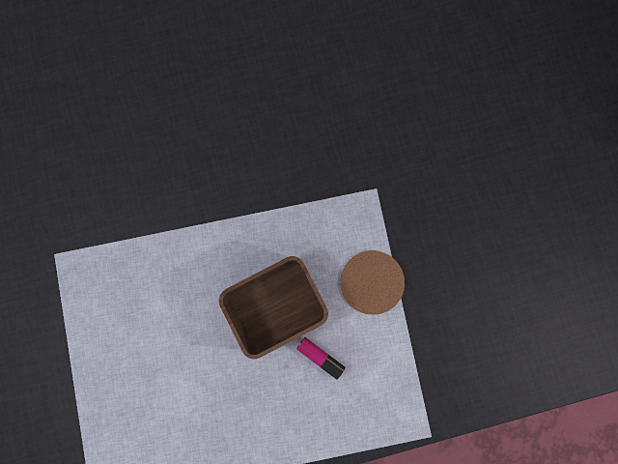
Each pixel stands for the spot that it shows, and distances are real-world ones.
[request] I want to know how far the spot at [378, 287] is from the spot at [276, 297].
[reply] 0.14 m
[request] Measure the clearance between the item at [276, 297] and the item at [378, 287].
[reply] 0.03 m
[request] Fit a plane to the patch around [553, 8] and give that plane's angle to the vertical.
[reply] 90 degrees
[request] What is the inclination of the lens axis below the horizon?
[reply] 84 degrees
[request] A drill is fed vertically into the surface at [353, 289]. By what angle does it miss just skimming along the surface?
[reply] 90 degrees
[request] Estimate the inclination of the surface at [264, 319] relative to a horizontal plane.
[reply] 0 degrees
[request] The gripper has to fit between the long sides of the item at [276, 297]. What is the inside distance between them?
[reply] 0.09 m
